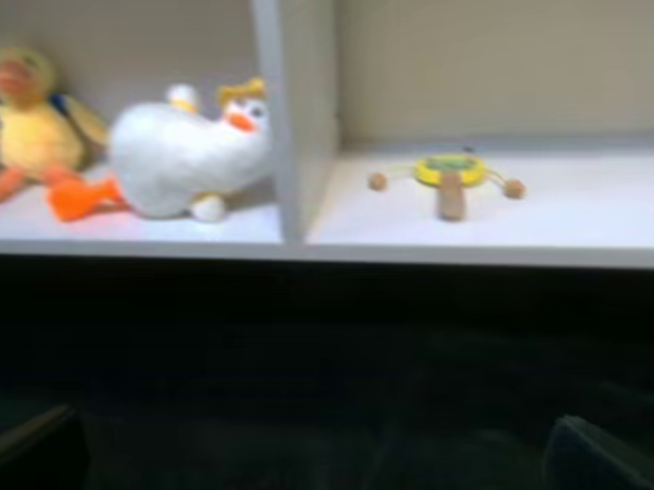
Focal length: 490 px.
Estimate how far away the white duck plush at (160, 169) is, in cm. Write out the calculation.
Actual size ≈ 7.5 cm
Edges: (155, 104), (165, 217)
Size in the image = √((165 − 155)² + (217 − 104)²) = 113 px
Distance = focal length × actual size / size in the image = 490 × 7.5 / 113 = 32.5 cm
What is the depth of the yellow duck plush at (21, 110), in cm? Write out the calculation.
Actual size ≈ 10.8 cm
Edges: (3, 48), (44, 183)
Size in the image = √((44 − 3)² + (183 − 48)²) = 141 px
Distance = focal length × actual size / size in the image = 490 × 10.8 / 141 = 37.5 cm
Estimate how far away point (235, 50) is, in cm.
41.5
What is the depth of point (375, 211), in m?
0.320
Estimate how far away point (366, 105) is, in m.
0.433
